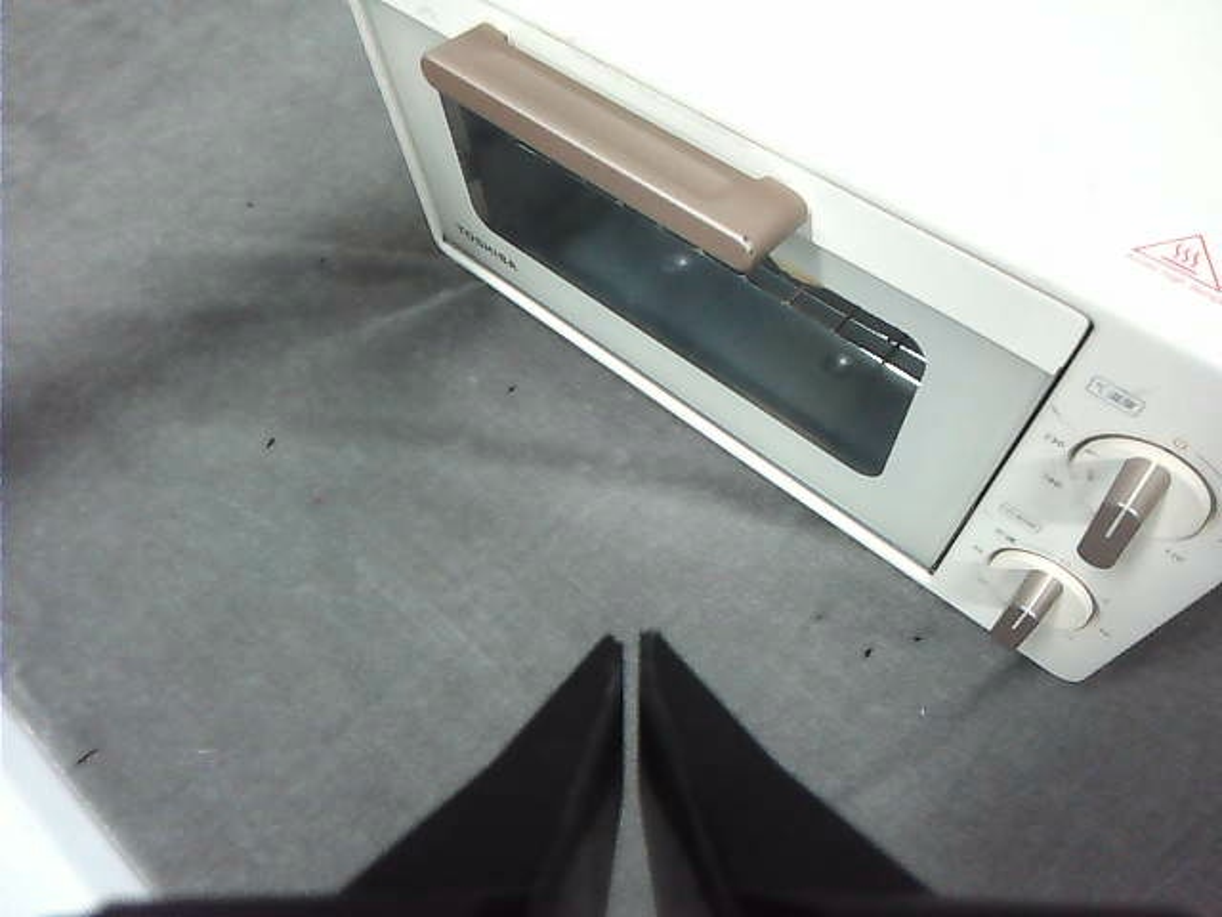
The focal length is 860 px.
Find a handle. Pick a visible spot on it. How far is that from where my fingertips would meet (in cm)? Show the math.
Where the fingertips would meet: pixel (633, 662), depth ~ 12.3 cm
Handle: pixel (732, 214), depth ~ 23.8 cm
Ahead = object depth - fingertip depth = 23.8 - 12.3 = 11.5 cm
Right of the fingertips ~ 2.8 cm
Down from the fingertips ~ -9.6 cm
Straight-line distance = sqrt(ahead**2 + right**2 + down**2) = sqrt(11.5**2 + 2.8**2 + (-9.6)**2) = 15.2 cm
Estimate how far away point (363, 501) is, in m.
0.420
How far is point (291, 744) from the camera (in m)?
0.364
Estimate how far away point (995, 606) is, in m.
0.329
